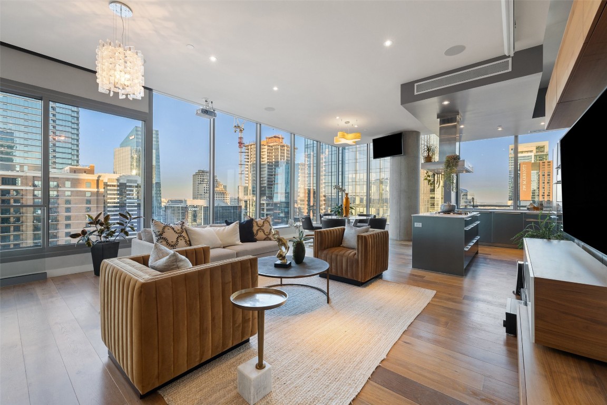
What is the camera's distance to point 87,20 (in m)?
2.84

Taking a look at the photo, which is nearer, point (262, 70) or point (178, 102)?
point (262, 70)

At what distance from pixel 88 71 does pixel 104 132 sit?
3.03ft

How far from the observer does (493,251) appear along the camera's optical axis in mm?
5812

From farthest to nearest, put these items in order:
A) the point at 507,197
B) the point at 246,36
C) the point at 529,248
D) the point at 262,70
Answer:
1. the point at 507,197
2. the point at 262,70
3. the point at 246,36
4. the point at 529,248

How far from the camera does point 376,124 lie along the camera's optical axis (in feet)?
21.5

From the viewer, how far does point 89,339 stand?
2117 millimetres

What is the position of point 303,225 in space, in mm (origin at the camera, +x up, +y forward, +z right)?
(-571, 6273, 6)

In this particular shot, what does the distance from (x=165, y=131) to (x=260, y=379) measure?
4965 mm

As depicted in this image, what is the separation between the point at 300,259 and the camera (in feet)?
9.76

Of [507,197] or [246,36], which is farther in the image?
[507,197]

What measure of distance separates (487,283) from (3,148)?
273 inches

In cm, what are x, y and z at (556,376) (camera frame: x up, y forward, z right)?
(-78, 115, 113)

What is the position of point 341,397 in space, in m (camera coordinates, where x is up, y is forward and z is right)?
(-1.14, 1.51, 0.22)

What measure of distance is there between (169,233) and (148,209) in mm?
1623

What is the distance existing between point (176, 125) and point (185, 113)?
0.32 metres

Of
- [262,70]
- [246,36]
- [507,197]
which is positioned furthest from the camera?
[507,197]

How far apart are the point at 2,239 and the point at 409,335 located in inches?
206

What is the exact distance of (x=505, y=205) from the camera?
22.6 ft

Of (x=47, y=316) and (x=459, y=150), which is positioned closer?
(x=47, y=316)

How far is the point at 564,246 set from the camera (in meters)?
2.30

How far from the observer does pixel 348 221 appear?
4.23 m

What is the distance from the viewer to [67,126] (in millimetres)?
4004
